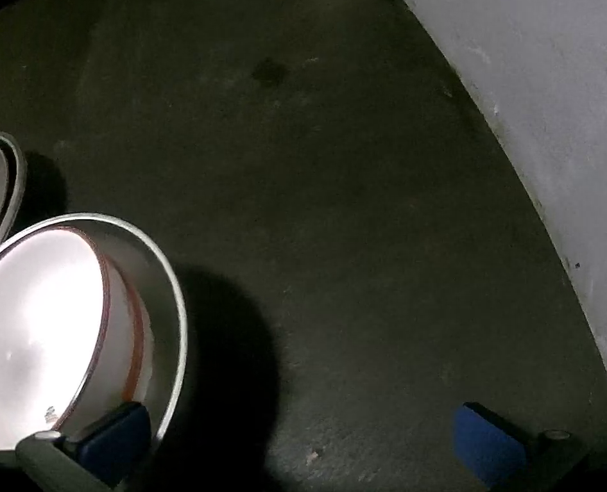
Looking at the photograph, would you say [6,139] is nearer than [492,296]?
No

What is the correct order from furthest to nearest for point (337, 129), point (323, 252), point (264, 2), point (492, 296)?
point (264, 2), point (337, 129), point (323, 252), point (492, 296)

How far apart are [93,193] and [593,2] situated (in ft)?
0.890

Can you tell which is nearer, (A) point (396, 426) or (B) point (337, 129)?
(A) point (396, 426)

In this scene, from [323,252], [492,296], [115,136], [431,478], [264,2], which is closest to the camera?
[431,478]

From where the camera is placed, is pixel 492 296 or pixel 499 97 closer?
pixel 492 296

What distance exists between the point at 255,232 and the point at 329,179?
0.157ft

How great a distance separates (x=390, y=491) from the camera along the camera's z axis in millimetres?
161

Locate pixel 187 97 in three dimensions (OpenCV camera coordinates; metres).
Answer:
(-0.077, -0.100, 0.301)

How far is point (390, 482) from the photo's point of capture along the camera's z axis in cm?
16.3

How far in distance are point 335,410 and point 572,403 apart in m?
0.100

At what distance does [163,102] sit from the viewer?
30.2 centimetres

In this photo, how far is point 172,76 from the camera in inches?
12.55

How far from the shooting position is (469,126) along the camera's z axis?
10.13 inches

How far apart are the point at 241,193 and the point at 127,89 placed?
0.489 feet

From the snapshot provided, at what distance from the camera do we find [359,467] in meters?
0.167

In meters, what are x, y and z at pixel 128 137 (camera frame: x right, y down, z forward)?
(-0.112, -0.072, 0.289)

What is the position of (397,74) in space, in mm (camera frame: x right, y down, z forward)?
(60, -111, 289)

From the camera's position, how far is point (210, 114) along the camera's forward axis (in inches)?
11.31

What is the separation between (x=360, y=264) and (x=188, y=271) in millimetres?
82

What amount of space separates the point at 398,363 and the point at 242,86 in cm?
20.5

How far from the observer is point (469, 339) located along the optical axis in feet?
0.624

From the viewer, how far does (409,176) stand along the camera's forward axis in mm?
241
